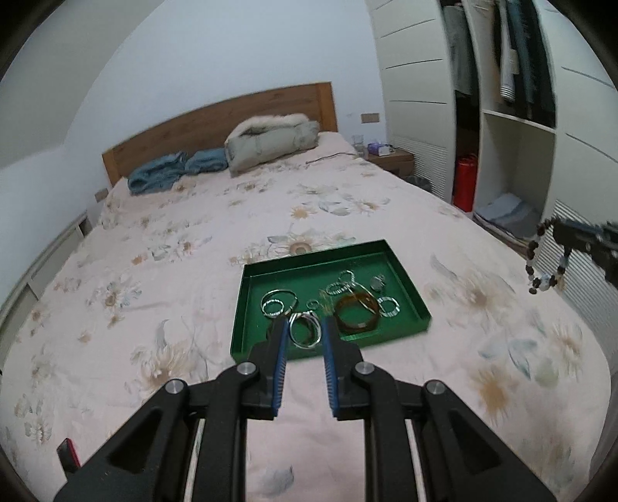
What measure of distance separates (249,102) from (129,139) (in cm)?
97.0

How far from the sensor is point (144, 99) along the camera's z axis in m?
1.140

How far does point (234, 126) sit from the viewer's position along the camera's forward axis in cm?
143.6

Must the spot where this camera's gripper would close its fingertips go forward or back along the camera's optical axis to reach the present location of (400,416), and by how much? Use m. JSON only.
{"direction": "back", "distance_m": 0.079}

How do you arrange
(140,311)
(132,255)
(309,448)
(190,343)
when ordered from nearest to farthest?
(309,448) → (190,343) → (140,311) → (132,255)

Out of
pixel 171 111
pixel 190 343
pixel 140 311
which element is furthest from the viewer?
pixel 171 111

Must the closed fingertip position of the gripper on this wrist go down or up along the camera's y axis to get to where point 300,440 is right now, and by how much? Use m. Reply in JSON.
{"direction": "down", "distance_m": 0.183}

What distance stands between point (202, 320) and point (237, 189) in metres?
0.766

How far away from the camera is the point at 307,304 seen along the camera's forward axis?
0.407m

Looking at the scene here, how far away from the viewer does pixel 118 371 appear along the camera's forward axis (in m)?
0.312

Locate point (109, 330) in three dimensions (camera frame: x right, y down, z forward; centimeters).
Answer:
(-46.9, 16.7, 40.3)

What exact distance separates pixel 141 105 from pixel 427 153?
212.1 cm

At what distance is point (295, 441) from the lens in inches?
8.89

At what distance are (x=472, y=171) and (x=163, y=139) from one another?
2112 millimetres

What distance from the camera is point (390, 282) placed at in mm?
418

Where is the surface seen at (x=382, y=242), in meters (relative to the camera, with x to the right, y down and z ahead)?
(0.161, -0.037, 0.477)

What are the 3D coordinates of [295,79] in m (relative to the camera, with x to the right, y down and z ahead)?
(-0.077, -1.309, 1.353)

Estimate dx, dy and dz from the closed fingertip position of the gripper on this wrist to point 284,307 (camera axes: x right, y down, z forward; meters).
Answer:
(-0.037, 0.049, 0.281)

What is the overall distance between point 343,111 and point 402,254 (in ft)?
5.220

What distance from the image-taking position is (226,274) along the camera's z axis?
1.672ft

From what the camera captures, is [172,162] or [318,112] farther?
[318,112]

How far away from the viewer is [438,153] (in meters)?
1.266

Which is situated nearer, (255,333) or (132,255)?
(255,333)

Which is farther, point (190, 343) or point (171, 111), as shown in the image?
point (171, 111)

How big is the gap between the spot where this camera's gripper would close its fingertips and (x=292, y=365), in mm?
218

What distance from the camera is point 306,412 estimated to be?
0.842 feet

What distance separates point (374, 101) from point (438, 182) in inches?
34.04
